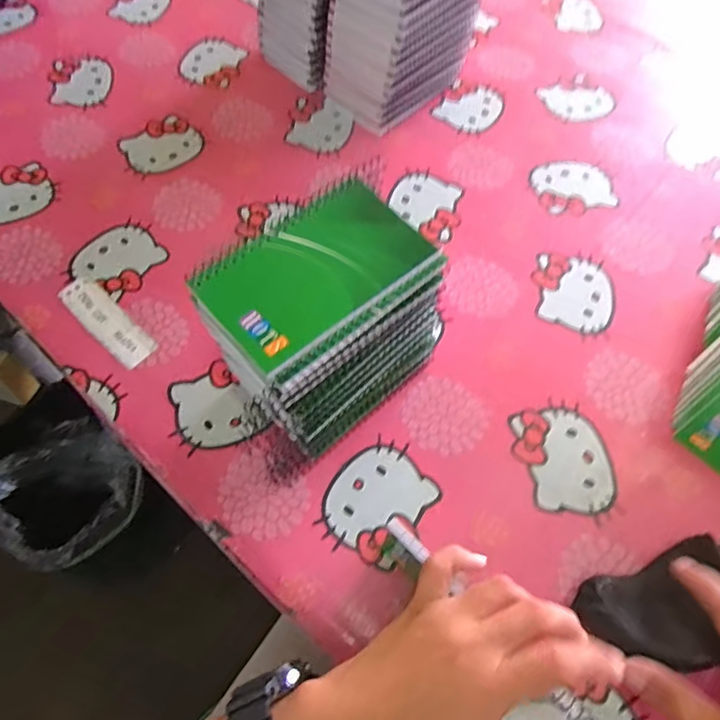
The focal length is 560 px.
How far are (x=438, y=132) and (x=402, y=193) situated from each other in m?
0.103

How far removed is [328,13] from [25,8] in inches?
16.39

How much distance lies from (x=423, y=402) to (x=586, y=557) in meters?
0.161

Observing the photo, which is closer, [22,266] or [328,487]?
[328,487]

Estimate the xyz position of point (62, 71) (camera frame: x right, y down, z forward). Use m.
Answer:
(-0.336, -0.326, 0.629)

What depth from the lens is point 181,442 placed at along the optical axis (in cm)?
42.6

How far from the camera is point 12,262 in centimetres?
50.1

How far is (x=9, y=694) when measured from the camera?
125.6 centimetres

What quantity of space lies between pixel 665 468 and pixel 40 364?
96.2cm

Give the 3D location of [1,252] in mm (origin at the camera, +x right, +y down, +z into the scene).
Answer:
(-327, -98, 507)

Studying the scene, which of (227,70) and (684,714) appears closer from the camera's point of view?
(684,714)

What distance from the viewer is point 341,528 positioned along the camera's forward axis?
39.9cm

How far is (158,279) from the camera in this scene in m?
0.496

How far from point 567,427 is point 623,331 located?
109 mm

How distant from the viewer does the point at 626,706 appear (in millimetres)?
349

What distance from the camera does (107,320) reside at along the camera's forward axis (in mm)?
473

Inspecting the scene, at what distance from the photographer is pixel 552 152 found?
0.587 meters

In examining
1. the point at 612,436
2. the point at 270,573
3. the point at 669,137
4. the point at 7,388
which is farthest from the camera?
the point at 7,388

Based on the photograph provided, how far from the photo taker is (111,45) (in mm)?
655

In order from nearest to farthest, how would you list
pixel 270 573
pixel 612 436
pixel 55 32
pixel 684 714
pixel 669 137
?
pixel 684 714 < pixel 270 573 < pixel 612 436 < pixel 669 137 < pixel 55 32

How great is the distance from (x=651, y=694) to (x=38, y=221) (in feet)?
2.008

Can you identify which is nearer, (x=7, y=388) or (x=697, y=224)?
(x=697, y=224)

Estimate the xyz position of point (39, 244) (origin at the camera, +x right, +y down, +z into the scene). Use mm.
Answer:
(-294, -106, 510)
